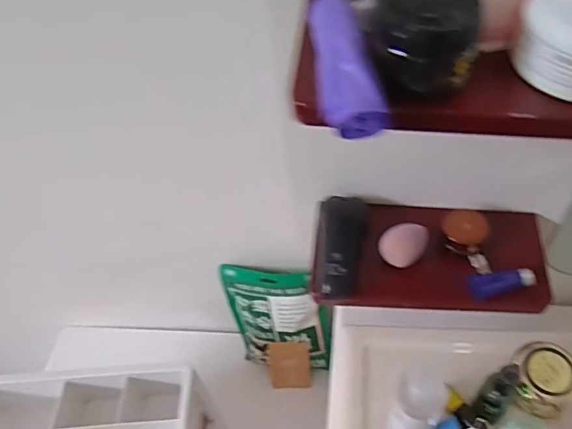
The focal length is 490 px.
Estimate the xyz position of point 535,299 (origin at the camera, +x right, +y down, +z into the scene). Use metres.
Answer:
(0.261, 0.088, 0.472)

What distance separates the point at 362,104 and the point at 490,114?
10.8 cm

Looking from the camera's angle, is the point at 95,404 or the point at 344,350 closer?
the point at 344,350

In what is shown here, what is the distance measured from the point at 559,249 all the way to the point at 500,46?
58.8 cm

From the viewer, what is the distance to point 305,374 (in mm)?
801

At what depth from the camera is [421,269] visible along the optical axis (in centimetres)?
51.0

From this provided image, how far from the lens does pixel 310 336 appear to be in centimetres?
79.0

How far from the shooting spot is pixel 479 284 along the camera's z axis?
0.487 metres

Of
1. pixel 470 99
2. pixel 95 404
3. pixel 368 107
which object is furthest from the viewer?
pixel 95 404

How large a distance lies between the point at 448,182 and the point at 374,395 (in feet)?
1.160

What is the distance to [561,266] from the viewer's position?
0.804m

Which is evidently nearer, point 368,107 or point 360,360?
point 368,107

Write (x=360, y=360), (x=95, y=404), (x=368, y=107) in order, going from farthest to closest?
(x=95, y=404) > (x=360, y=360) > (x=368, y=107)

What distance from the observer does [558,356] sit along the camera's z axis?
432mm

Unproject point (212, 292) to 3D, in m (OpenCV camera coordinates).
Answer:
(-0.110, 0.129, 0.823)

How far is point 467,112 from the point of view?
34.6cm

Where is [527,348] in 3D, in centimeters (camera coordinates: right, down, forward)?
(24.5, 13.6, 45.6)

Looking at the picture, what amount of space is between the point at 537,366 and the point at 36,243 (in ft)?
2.524

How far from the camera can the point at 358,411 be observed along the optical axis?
1.489 feet

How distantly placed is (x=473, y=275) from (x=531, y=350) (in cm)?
9.7

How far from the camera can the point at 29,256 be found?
2.892 ft

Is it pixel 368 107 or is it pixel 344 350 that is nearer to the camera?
pixel 368 107

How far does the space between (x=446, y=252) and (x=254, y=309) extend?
369 mm
